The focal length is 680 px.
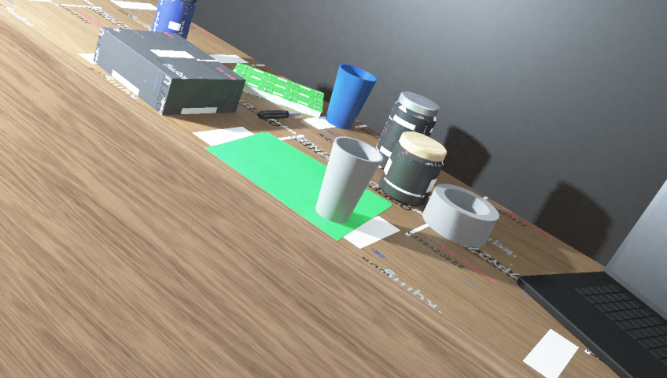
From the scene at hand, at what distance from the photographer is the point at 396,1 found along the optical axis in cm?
152.9

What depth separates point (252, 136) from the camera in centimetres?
110.1

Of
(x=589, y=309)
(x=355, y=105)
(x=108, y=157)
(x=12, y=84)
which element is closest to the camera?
(x=108, y=157)

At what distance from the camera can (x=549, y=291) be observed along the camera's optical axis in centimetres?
96.0

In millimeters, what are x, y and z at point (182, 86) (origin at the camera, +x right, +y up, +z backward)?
(-232, 158, -1045)

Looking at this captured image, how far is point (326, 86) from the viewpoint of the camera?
5.468 feet

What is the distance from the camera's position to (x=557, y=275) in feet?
3.352

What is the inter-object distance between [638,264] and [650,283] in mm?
35

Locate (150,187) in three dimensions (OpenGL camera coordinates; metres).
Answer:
(-0.145, 0.001, -0.536)

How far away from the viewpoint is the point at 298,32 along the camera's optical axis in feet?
5.536

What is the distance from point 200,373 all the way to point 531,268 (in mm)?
648

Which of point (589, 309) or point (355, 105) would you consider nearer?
point (589, 309)

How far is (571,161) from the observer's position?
1374mm

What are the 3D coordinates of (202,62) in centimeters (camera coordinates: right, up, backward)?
(-22.0, 21.3, -114.1)

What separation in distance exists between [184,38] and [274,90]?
194 millimetres

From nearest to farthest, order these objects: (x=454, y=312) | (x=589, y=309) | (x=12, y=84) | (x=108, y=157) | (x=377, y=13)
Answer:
(x=108, y=157) < (x=12, y=84) < (x=454, y=312) < (x=589, y=309) < (x=377, y=13)

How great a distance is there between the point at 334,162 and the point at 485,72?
0.664 metres

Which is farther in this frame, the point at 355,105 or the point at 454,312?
the point at 355,105

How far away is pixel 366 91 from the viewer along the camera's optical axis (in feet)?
4.151

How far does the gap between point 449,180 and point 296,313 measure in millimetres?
827

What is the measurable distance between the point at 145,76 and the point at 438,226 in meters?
0.510

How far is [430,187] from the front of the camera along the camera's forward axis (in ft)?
3.538

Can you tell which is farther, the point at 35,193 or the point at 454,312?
the point at 454,312
